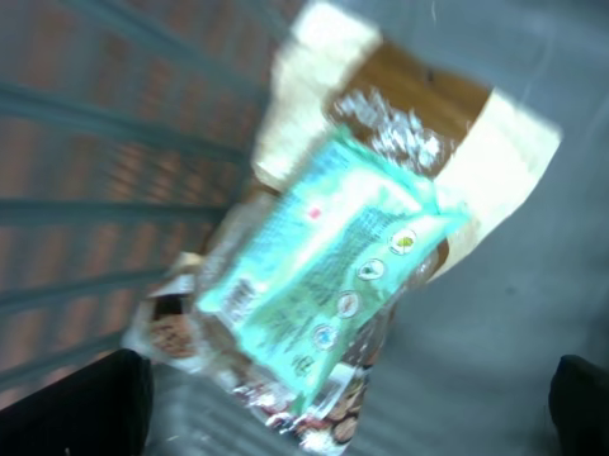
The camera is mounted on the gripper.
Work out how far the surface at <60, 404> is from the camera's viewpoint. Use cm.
Approximately 7.3 cm.

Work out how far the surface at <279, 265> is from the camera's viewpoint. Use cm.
Approximately 19.9 cm.

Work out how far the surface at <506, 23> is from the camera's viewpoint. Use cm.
Approximately 20.9 cm.

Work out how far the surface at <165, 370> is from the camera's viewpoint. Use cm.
Approximately 27.1 cm.

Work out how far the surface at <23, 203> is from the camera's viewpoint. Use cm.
Approximately 14.7 cm.

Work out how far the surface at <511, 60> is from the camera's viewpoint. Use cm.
Approximately 20.9 cm.

